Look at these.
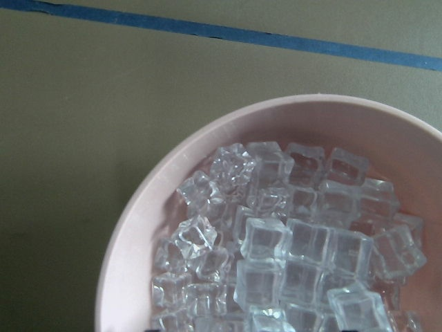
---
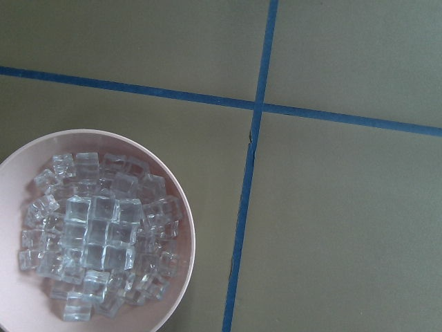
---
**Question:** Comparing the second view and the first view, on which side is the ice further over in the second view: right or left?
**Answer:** left

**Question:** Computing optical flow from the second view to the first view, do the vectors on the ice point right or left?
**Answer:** right

